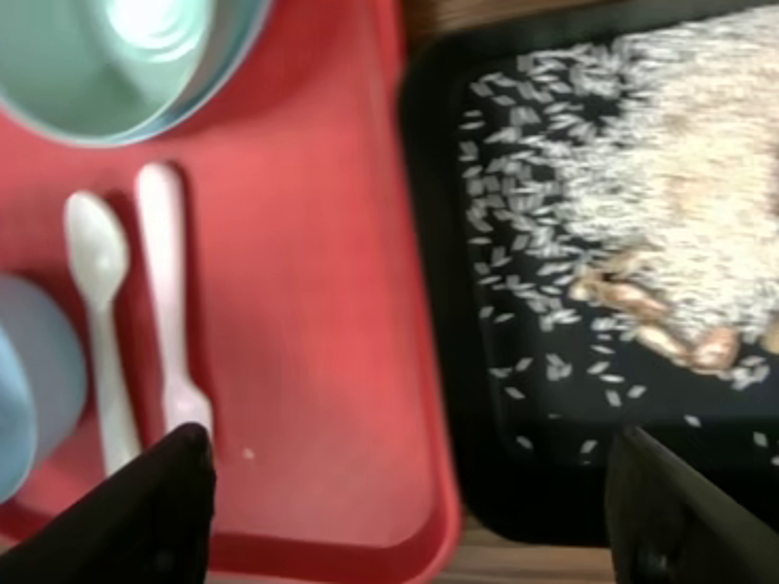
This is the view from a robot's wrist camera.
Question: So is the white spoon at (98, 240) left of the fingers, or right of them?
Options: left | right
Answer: left

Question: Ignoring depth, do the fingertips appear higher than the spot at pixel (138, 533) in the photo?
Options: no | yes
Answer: yes

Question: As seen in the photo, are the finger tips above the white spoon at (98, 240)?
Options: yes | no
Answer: no

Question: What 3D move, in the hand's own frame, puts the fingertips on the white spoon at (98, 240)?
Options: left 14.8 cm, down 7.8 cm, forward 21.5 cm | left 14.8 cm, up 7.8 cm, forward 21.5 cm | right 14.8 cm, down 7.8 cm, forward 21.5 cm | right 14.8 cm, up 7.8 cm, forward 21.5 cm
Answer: left 14.8 cm, down 7.8 cm, forward 21.5 cm

